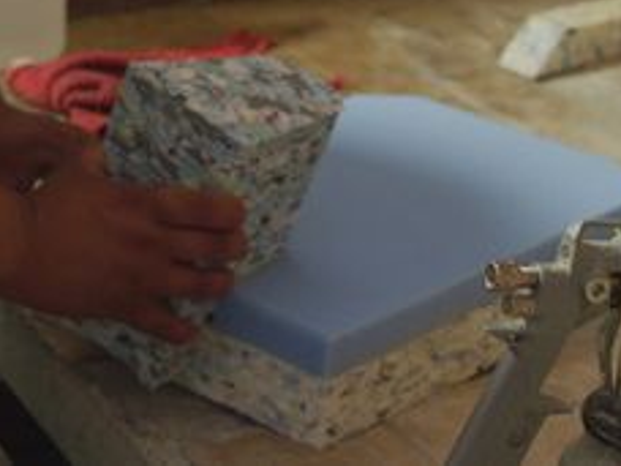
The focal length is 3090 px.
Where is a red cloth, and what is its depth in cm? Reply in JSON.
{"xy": [104, 77], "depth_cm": 274.5}
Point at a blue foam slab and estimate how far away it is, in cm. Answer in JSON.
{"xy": [415, 227], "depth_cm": 229.3}
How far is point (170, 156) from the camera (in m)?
2.16
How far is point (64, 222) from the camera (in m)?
2.06
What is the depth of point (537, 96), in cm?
280.4
